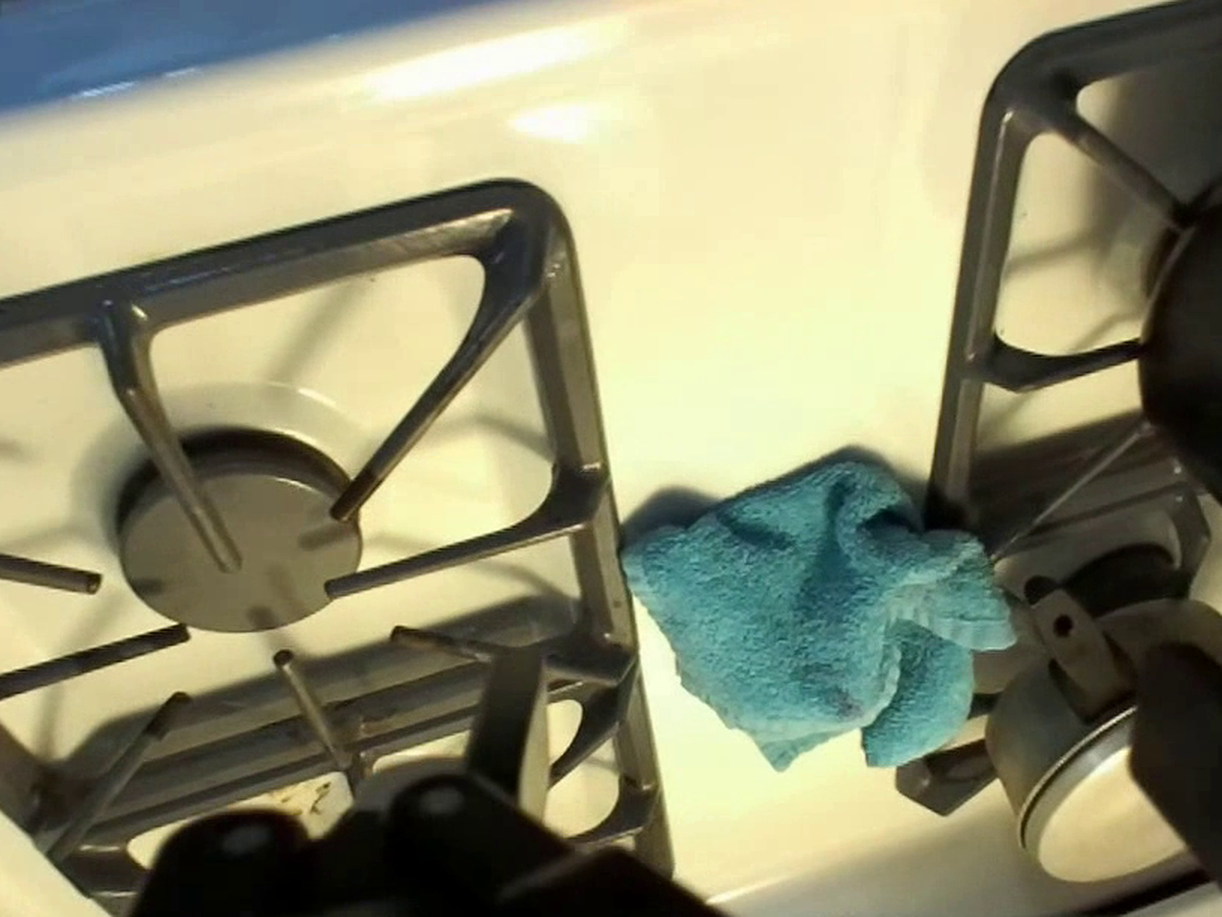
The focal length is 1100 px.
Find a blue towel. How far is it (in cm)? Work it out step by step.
Position in the image: (800, 601)
Opposite edges: (681, 681), (989, 563)
Size in pixels = sqrt((989 - 681)**2 + (681 - 563)**2) = 330 px
Actual size ~ 14.2 cm
Distance = focal length * actual size / size in pixels = 1100 * 14.2 / 330 = 47.3 cm
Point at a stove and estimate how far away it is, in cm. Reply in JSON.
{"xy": [754, 253], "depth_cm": 36.2}
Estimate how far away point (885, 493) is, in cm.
44.2
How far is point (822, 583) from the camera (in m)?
0.456
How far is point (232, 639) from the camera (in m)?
0.422
